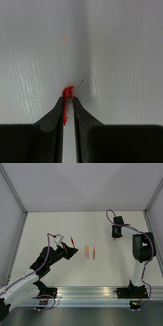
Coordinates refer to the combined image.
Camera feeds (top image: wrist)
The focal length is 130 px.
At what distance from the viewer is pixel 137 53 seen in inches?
5.61

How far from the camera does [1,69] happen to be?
13.6 centimetres

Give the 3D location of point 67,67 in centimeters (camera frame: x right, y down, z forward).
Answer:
(-1.5, -1.5, 14.1)

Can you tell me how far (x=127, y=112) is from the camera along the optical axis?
0.164 meters

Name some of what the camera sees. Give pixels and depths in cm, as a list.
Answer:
- small pen cap (68, 92): 14.7 cm

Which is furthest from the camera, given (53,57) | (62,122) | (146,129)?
(53,57)

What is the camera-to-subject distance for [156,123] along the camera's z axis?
0.171 m

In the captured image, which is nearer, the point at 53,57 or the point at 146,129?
the point at 146,129

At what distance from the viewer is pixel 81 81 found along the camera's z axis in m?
0.147

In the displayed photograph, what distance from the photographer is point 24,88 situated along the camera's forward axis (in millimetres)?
144

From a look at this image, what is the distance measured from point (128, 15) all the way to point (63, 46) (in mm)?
69

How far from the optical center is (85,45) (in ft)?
0.445

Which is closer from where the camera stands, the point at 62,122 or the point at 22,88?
the point at 62,122

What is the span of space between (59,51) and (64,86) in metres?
0.038

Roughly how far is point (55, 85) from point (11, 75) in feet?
0.159

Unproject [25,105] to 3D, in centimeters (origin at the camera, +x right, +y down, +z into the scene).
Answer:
(-6.6, 2.8, 15.0)

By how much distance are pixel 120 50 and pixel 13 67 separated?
0.376 feet

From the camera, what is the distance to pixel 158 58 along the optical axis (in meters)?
0.146
